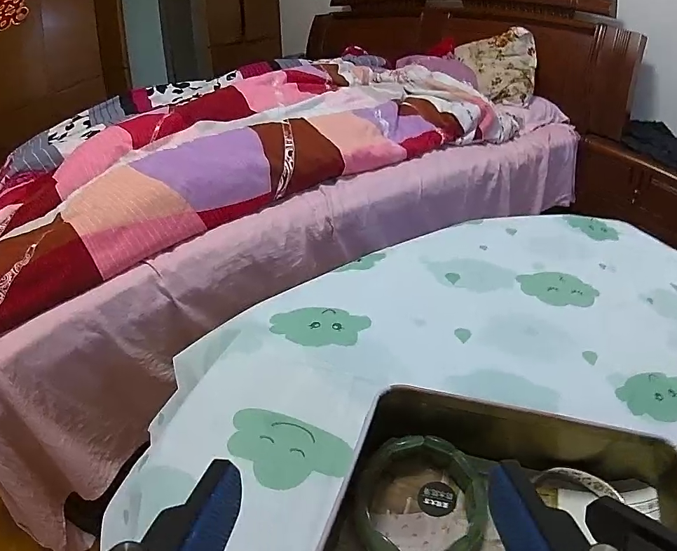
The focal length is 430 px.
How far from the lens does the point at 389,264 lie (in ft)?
1.13

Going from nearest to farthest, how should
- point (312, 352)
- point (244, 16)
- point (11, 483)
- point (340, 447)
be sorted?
point (340, 447) < point (312, 352) < point (11, 483) < point (244, 16)

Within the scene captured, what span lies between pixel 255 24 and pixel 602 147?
9.163ft

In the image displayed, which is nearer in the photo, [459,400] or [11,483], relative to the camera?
[459,400]

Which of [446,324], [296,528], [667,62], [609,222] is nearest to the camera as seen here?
[296,528]

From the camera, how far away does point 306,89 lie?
4.006ft

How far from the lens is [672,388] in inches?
8.67

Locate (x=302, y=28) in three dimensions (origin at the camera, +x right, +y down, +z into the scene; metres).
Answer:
(-0.301, -1.956, 2.986)

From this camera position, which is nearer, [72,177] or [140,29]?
[72,177]

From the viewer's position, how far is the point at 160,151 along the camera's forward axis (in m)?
0.81

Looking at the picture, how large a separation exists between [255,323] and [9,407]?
0.56 meters

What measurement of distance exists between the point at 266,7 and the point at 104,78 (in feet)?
4.50

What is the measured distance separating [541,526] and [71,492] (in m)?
0.88

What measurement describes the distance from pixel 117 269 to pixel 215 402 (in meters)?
0.53

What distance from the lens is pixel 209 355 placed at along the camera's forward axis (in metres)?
0.29

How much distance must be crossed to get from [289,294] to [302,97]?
3.248ft

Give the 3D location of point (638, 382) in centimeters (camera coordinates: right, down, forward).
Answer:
(19.9, 6.2, 22.9)

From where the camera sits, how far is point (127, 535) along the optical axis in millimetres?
173

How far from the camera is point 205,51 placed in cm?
281.6

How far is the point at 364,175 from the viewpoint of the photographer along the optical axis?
3.175 ft

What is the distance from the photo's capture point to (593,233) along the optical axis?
379 mm

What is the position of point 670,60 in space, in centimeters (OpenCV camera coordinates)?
(129.6, -96.7, 120.7)
